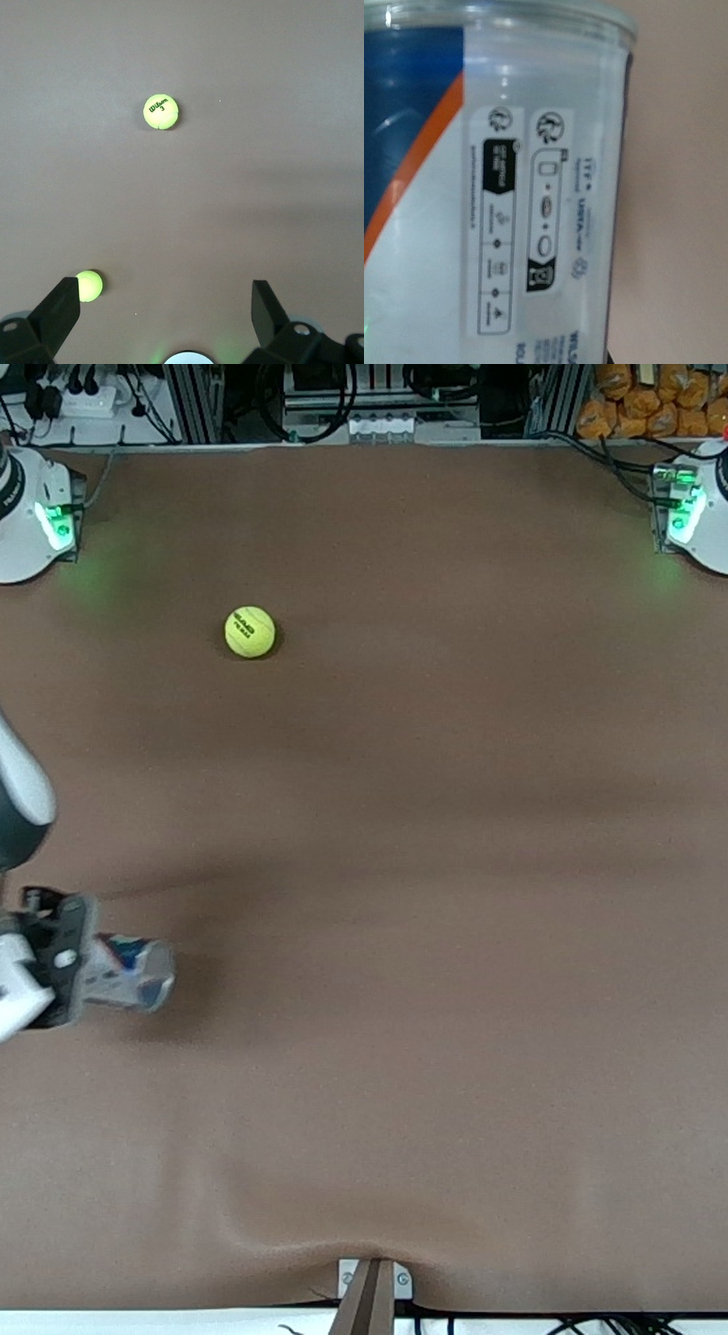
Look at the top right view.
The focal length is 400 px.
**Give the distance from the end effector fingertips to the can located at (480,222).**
0.090 m.

